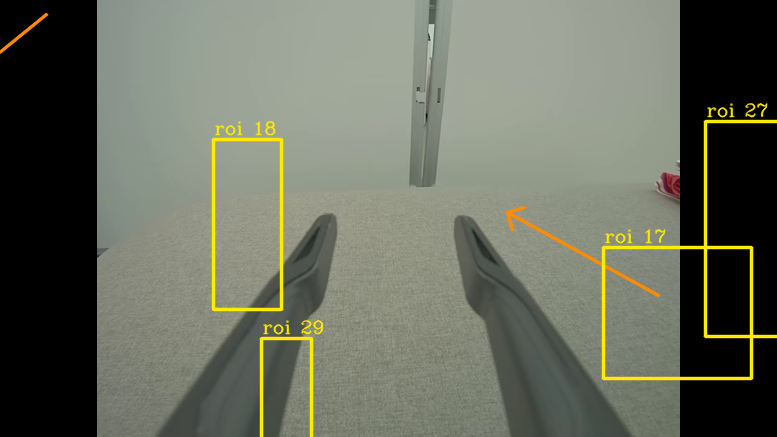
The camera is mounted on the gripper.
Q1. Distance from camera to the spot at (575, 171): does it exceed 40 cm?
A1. yes

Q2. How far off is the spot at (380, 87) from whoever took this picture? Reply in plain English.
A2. The distance from the camera to the spot at (380, 87) comes out to 71.3 cm.

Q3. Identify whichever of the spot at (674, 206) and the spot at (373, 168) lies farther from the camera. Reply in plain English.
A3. Between the spot at (674, 206) and the spot at (373, 168), the object deeper in the scene is the spot at (373, 168).

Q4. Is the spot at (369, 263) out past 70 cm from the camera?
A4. no

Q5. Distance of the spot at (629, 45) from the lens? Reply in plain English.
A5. The spot at (629, 45) sits 70.9 cm from the camera.

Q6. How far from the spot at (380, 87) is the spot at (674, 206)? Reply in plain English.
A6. distance from the spot at (674, 206) to the spot at (380, 87) is roughly 62.2 cm

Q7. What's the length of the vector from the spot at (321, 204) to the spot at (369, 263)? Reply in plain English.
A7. The Euclidean distance from the spot at (321, 204) to the spot at (369, 263) measures 16.9 cm.

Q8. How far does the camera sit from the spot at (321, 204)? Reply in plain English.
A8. The distance from the camera to the spot at (321, 204) comes out to 45.4 cm.

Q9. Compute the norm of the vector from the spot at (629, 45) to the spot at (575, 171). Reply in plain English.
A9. In the real scene, the spot at (629, 45) and the spot at (575, 171) are separated by 34.4 cm, point to point.

